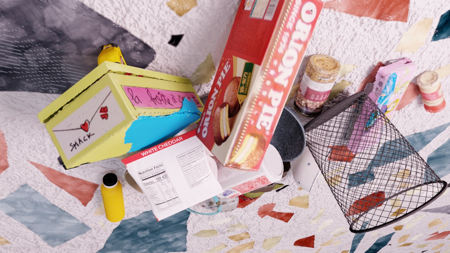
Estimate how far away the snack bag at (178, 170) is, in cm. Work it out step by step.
Opposite edges: (132, 178), (204, 146)
Real size ~ 13.1 cm
Size in pixels = sqrt((204 - 132)**2 + (178 - 146)**2) = 79 px
Focal length ~ 320 px
Distance from the camera = focal length * real size / size in pixels = 320 * 13.1 / 79 = 53.1 cm
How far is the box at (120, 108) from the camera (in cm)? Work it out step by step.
Opposite edges: (56, 149), (189, 79)
Real size ~ 21.5 cm
Size in pixels = sqrt((189 - 56)**2 + (149 - 79)**2) = 150 px
Distance from the camera = focal length * real size / size in pixels = 320 * 21.5 / 150 = 45.9 cm
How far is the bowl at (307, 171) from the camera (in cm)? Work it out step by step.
Opposite edges: (306, 146), (308, 191)
Real size ~ 10.5 cm
Size in pixels = sqrt((308 - 306)**2 + (191 - 146)**2) = 45 px
Distance from the camera = focal length * real size / size in pixels = 320 * 10.5 / 45 = 74.7 cm
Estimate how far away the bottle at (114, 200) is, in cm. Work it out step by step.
Opposite edges: (108, 173), (116, 222)
Real size ~ 10.9 cm
Size in pixels = sqrt((116 - 108)**2 + (222 - 173)**2) = 50 px
Distance from the camera = focal length * real size / size in pixels = 320 * 10.9 / 50 = 69.8 cm
